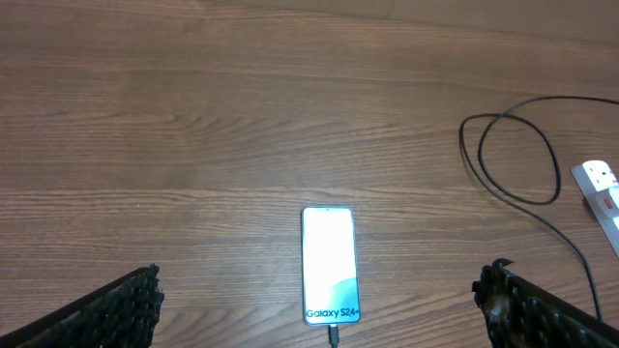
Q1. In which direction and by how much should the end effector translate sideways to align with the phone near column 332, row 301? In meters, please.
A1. right by 0.029 m

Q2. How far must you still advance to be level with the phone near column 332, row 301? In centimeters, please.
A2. 23.0 cm

